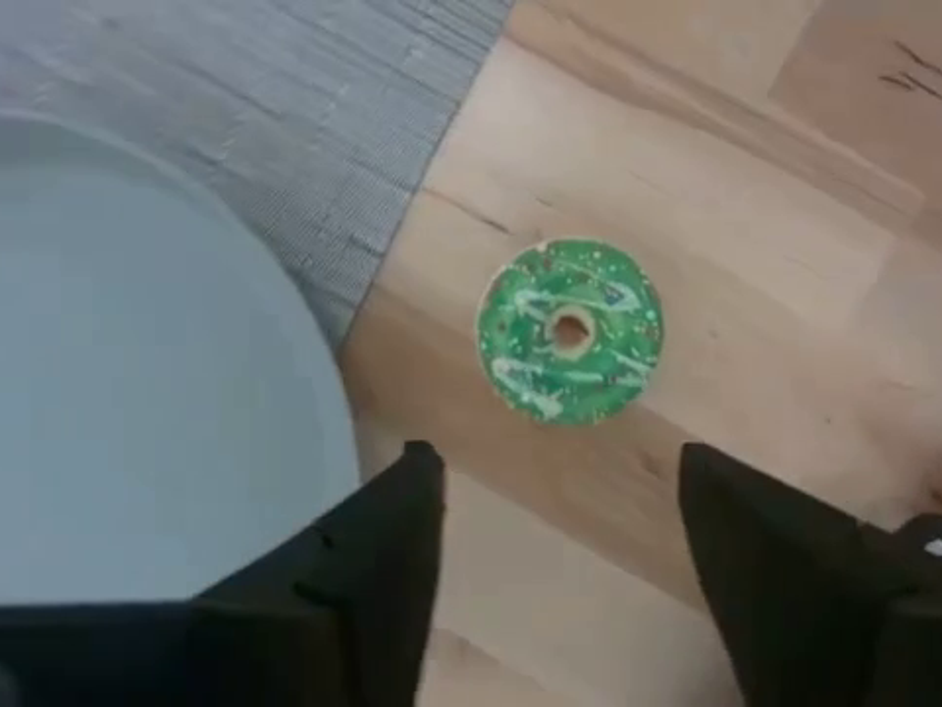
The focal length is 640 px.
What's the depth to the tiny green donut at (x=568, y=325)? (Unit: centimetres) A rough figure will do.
It's about 16 centimetres away.
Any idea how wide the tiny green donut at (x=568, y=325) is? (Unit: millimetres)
47 millimetres, roughly.
